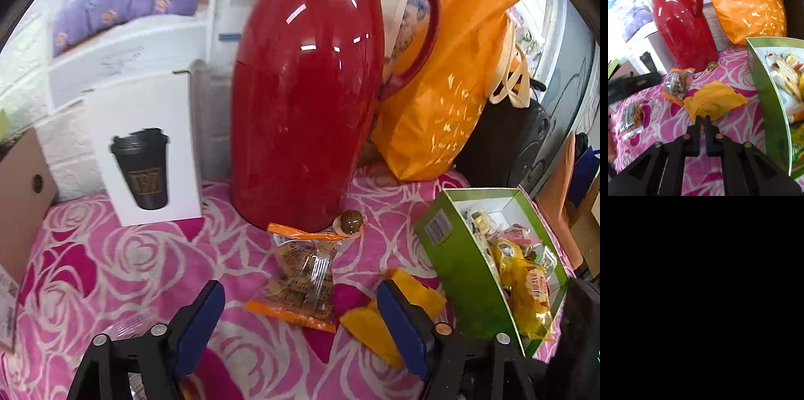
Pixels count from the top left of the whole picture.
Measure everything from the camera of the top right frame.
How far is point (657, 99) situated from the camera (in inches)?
8.20

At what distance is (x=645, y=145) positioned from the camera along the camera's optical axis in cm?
14.3

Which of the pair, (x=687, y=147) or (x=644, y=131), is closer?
(x=687, y=147)

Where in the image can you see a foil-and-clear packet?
(631, 119)

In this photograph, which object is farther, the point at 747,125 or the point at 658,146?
the point at 747,125

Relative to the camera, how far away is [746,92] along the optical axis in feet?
0.497

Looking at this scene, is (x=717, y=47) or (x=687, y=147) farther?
(x=717, y=47)

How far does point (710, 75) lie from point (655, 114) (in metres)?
0.153

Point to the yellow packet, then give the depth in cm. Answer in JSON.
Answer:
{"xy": [714, 99], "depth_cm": 12.3}

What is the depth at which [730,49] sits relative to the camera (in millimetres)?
252

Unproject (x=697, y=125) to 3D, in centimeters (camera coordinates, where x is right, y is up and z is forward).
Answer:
(-0.9, -3.0, 9.7)

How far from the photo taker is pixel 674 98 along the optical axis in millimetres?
177

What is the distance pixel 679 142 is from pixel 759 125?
112 millimetres

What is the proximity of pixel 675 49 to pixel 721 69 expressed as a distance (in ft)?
0.412

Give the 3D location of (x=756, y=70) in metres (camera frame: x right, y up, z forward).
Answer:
(0.077, 0.041, 0.120)

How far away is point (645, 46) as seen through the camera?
204 mm

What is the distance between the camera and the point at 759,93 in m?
0.132

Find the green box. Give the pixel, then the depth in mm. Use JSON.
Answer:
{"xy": [772, 96], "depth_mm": 76}

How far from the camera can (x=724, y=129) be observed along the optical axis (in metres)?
0.129

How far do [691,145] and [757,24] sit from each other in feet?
0.890
